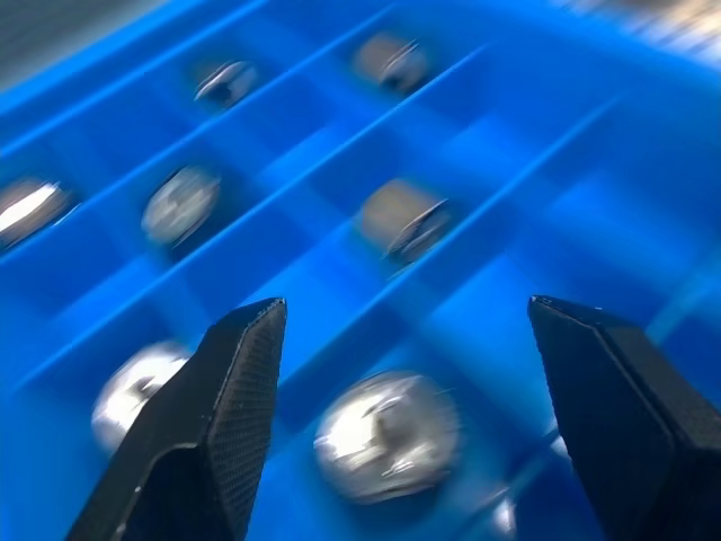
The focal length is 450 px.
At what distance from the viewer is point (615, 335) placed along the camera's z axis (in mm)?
74

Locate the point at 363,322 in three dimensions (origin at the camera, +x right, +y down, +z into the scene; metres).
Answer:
(0.000, 0.014, 0.129)

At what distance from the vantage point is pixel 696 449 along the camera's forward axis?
0.06m

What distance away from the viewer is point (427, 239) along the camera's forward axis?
0.14m

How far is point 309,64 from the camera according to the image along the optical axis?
193 millimetres

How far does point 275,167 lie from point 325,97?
40 millimetres

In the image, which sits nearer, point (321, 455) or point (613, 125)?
point (321, 455)

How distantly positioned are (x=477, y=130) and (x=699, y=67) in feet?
0.26

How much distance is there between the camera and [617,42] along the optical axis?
0.14 meters

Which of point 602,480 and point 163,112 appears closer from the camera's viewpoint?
point 602,480

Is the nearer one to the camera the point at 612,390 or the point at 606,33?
the point at 612,390

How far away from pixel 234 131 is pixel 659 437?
18.0 centimetres

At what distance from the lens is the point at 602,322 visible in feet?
0.26

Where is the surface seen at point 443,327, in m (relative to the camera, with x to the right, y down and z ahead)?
(0.027, 0.017, 0.148)

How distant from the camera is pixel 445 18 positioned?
0.607 feet

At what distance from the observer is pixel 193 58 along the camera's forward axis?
21.0 cm

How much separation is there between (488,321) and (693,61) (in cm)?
9.7

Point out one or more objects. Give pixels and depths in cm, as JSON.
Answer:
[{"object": "dropped roller", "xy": [386, 434], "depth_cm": 11.5}]
